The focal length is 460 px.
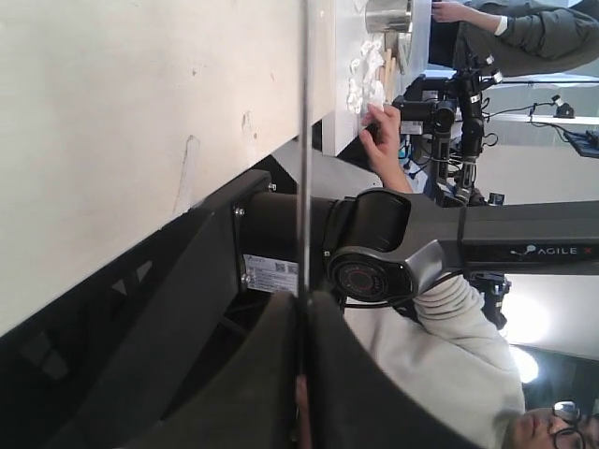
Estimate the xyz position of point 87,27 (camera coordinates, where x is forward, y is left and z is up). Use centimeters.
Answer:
(27.8, 12.5, 10.5)

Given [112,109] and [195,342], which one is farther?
[195,342]

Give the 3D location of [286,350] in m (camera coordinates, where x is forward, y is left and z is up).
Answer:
(0.089, 0.002, -0.028)

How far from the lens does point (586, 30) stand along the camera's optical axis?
2526 millimetres

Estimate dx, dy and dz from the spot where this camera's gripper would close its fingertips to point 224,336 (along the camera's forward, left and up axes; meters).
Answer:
(0.348, 0.076, -0.102)

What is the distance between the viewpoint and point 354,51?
2.853 feet

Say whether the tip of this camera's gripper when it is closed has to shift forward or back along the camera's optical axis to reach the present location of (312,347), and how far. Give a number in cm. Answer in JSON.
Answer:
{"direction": "back", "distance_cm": 2.6}

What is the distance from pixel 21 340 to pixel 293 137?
41.7 cm

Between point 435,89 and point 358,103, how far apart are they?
1.228 meters

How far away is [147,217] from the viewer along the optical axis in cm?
34.0

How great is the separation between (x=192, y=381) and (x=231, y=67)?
0.996 feet

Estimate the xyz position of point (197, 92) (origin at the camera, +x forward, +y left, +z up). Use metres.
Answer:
(0.393, 0.086, 0.095)

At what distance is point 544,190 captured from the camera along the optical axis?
202.90 inches

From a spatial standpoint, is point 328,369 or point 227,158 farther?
point 227,158

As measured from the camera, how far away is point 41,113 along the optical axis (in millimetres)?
252

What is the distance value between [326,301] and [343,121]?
2.476 ft

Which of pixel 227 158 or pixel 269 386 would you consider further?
pixel 227 158

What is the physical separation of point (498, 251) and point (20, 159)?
33.0cm

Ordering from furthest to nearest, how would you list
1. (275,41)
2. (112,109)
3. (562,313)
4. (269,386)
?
(562,313)
(275,41)
(112,109)
(269,386)

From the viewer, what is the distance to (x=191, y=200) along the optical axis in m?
0.393

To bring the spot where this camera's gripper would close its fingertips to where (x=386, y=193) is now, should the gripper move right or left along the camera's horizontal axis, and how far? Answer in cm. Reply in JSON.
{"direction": "right", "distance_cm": 8.1}

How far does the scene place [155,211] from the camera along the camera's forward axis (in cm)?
34.9

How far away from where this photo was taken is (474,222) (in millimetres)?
377

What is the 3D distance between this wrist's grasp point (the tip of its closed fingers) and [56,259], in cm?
20.4

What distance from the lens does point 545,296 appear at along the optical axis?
501.4 cm

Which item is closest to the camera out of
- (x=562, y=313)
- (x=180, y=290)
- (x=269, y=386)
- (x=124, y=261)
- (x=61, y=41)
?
(x=269, y=386)

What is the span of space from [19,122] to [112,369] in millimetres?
215
